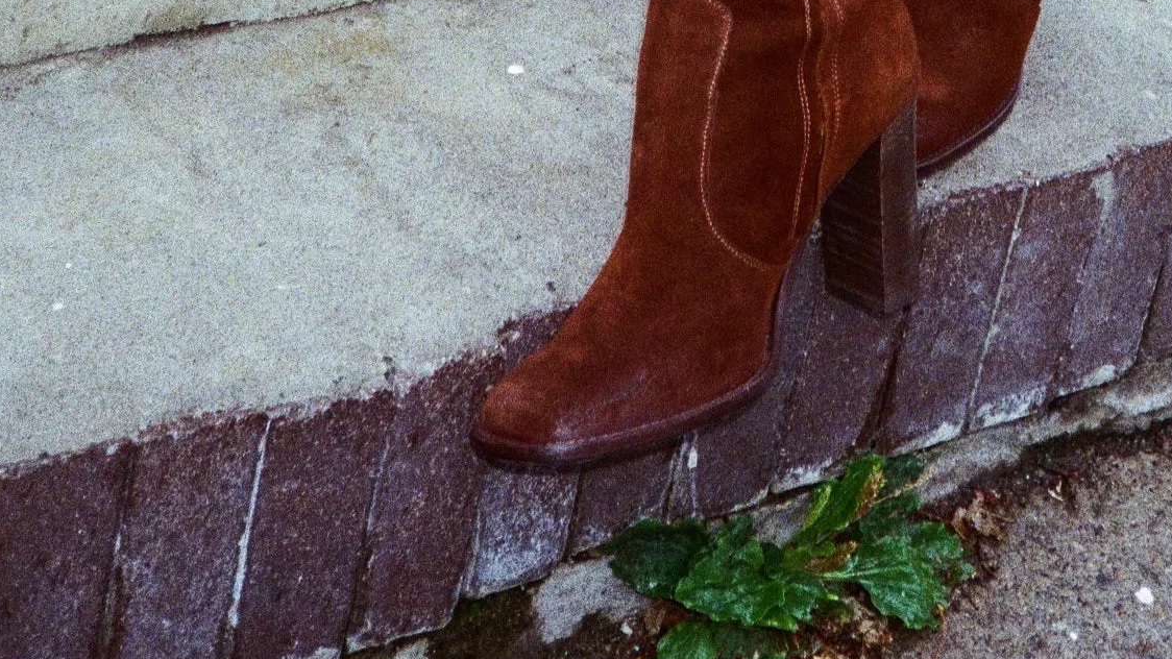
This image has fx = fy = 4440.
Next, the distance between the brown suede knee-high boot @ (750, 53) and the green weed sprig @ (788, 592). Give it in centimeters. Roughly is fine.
33cm
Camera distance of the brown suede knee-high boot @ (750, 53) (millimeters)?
1960mm
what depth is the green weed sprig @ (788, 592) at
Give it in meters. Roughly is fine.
2.14m
